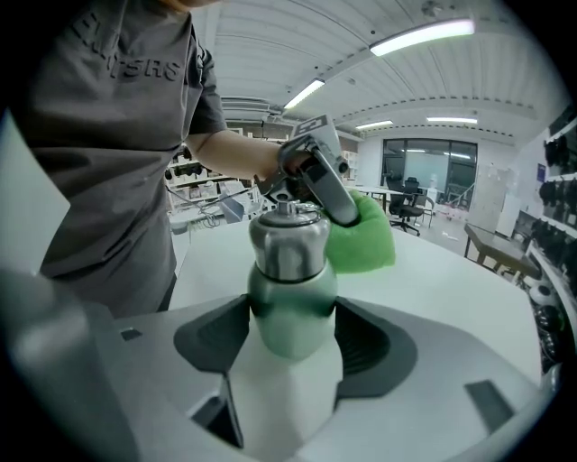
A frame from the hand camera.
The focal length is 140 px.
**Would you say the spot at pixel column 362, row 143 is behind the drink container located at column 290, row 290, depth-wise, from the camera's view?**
yes

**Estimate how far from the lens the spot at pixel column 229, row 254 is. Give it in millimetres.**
301

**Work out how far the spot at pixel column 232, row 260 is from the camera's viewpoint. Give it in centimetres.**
27.7

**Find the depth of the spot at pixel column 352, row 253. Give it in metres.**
0.118

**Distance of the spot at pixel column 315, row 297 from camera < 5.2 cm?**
no

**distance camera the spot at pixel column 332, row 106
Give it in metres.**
2.931

